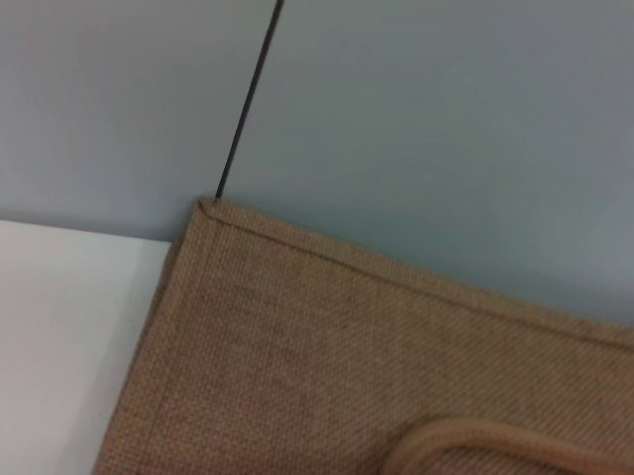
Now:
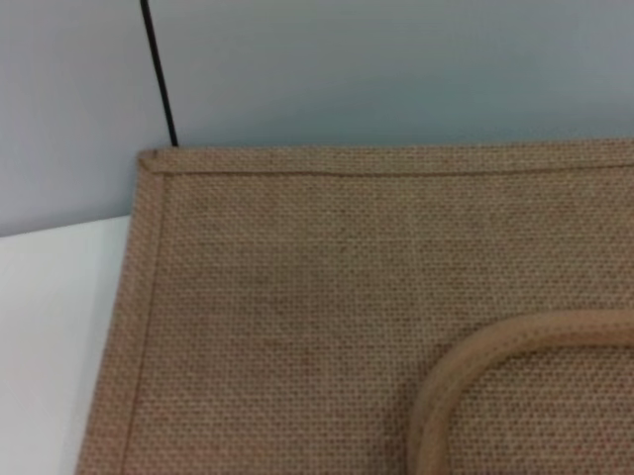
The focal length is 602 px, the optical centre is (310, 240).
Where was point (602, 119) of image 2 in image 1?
[546, 291]
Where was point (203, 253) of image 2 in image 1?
[235, 295]
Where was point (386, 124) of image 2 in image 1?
[395, 241]
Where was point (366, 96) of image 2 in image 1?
[390, 216]
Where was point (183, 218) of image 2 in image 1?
[226, 261]
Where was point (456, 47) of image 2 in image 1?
[466, 206]
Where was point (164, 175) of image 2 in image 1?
[217, 221]
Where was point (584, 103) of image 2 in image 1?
[537, 275]
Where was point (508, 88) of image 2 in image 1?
[490, 246]
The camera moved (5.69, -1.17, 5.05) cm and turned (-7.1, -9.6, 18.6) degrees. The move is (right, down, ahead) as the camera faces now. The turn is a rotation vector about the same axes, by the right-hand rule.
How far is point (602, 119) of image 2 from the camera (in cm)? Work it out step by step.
Same point in image 1: (546, 291)
Lens distortion: small
With the camera's turn undone = (546, 291) rotated by (7.1, 9.6, -18.6) degrees = (664, 116)
Parallax in x = 664 - 602 = 62 px
Pixels from centre = 664 - 310 = 354 px
Depth = (focal length × move right - pixels from centre × move ahead) / parallax = (602 × 5.69 - 354 × 5.05) / 62 = (3425.38 - 1787.7) / 62 = 1637.68 / 62 = 26.4 cm
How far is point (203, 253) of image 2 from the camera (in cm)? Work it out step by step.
Same point in image 1: (235, 295)
Lens distortion: small
With the camera's turn undone = (235, 295) rotated by (7.1, 9.6, -18.6) degrees = (344, 226)
Parallax in x = 344 - 203 = 141 px
Pixels from centre = 344 - 310 = 34 px
Depth = (focal length × move right - pixels from centre × move ahead) / parallax = (602 × 5.69 - 34 × 5.05) / 141 = (3425.38 - 171.7) / 141 = 3253.68 / 141 = 23.1 cm
